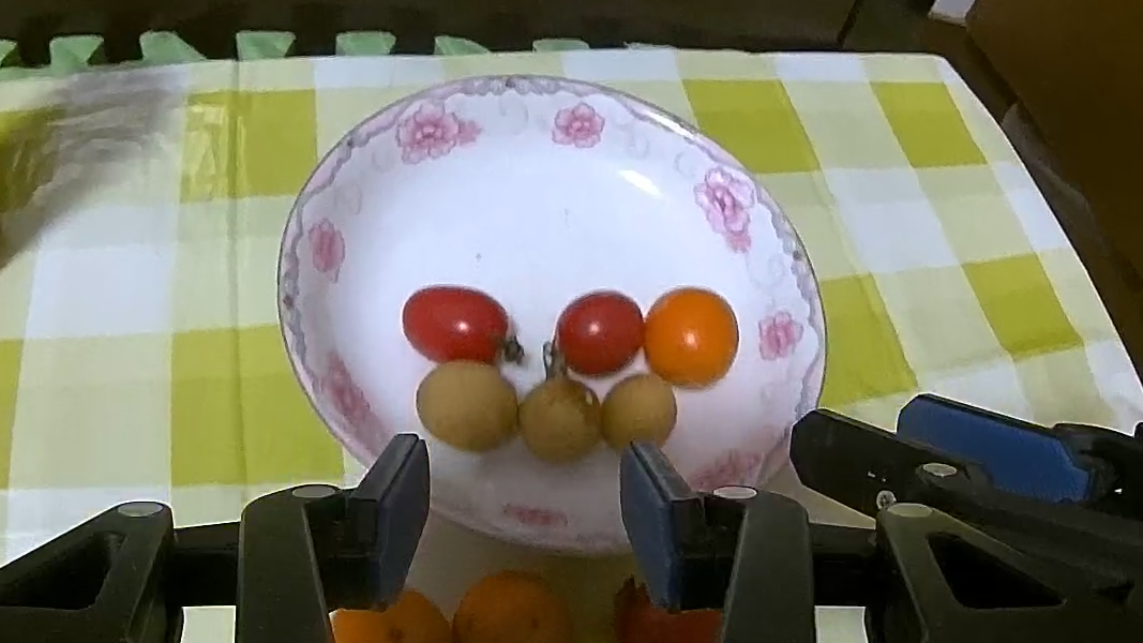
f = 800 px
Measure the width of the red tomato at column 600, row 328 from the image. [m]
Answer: About 0.027 m across.
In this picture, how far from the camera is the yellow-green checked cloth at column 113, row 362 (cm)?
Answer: Maybe 23.8 cm.
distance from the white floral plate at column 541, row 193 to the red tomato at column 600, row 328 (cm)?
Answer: I'd say 7.4 cm.
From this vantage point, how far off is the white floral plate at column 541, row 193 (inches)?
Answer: Roughly 11.9 in from the viewpoint.
